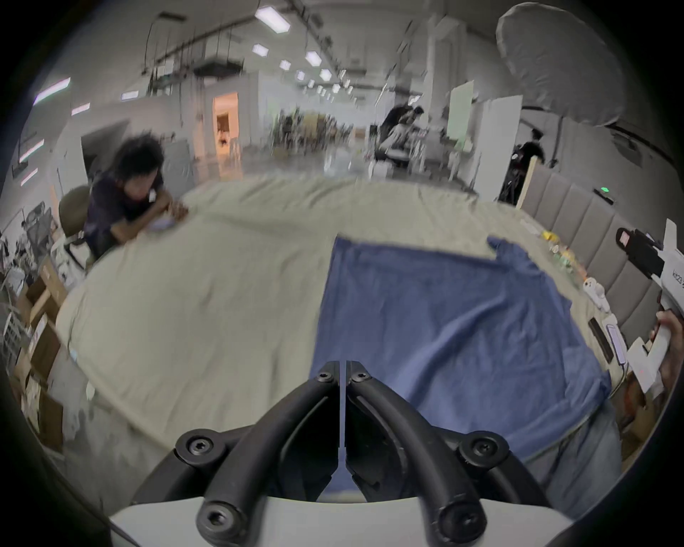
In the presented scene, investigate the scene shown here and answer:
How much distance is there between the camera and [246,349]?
0.805 ft

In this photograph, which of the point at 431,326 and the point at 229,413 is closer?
the point at 229,413

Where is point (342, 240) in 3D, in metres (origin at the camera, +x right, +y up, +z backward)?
(-0.001, 0.076, -0.454)

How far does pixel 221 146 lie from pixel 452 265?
789.7cm

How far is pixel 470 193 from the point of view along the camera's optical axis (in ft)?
9.614

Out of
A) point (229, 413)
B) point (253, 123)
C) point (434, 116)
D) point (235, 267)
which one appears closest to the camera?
point (229, 413)

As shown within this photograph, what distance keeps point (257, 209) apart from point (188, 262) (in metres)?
0.291

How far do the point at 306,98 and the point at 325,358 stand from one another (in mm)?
7302

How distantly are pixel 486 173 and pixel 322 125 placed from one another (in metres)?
4.776

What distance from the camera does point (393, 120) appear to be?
312.7cm

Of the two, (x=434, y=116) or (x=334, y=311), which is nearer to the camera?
(x=334, y=311)

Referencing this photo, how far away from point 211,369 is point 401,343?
0.872ft

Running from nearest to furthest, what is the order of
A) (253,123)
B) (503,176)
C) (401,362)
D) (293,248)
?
(401,362)
(293,248)
(503,176)
(253,123)

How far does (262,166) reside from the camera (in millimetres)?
3614

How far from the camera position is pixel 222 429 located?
159 mm

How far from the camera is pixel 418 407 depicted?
200 mm

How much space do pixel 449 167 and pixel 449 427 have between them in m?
5.254

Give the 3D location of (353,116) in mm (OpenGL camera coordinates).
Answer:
(359, 5081, -5249)

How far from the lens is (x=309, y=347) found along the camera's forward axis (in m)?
0.259

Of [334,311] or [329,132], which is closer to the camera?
[334,311]

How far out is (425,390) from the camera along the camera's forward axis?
0.709ft

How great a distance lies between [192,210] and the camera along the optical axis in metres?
0.613

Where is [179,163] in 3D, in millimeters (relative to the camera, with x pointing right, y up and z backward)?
(-1920, 1310, -1646)
